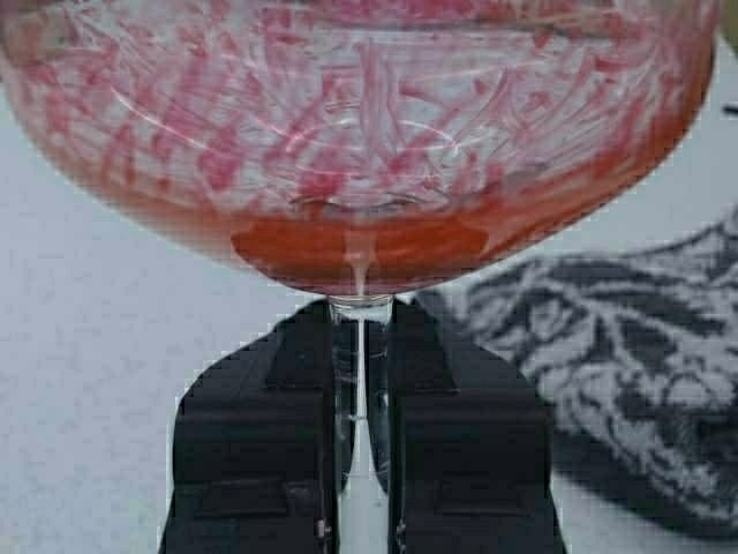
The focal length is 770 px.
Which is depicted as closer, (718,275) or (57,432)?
(57,432)

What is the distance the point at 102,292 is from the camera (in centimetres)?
30.8

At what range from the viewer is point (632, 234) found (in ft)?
1.201

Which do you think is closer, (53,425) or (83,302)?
(53,425)

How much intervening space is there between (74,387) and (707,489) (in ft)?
0.672

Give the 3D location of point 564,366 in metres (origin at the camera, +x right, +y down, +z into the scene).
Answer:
(0.070, 0.024, 0.274)

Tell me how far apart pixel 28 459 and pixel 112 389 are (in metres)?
0.037

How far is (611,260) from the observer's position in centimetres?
34.3

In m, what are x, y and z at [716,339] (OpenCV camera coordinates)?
(0.132, 0.015, 0.291)

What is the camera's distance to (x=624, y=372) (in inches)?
10.65

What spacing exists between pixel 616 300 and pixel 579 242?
0.175 feet

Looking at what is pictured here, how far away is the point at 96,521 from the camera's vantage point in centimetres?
22.9

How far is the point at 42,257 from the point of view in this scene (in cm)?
33.4

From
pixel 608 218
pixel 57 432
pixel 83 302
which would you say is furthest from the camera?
pixel 608 218

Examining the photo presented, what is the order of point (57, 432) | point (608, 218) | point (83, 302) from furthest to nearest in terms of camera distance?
1. point (608, 218)
2. point (83, 302)
3. point (57, 432)

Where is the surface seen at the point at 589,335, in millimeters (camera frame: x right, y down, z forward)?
(84, 14, 293)

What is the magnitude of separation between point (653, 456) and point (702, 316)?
88mm

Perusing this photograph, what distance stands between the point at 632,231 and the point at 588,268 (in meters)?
0.049

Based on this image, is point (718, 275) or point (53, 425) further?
point (718, 275)

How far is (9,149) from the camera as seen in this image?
450mm

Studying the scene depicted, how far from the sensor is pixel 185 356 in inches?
10.72

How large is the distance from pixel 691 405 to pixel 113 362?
197 millimetres

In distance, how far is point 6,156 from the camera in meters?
0.440
